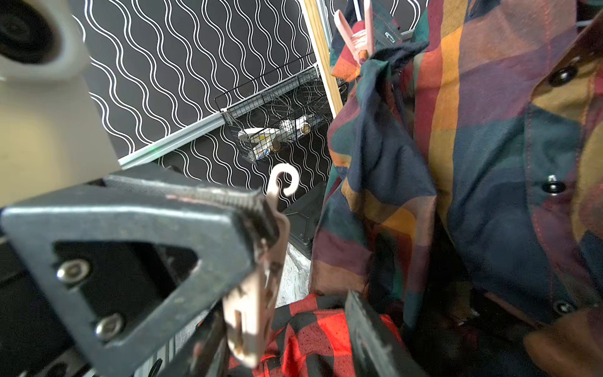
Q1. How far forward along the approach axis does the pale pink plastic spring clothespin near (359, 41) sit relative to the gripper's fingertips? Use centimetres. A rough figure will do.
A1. 17

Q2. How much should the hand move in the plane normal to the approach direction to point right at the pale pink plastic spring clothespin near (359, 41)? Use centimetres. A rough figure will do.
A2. 6 to the right and 11 up

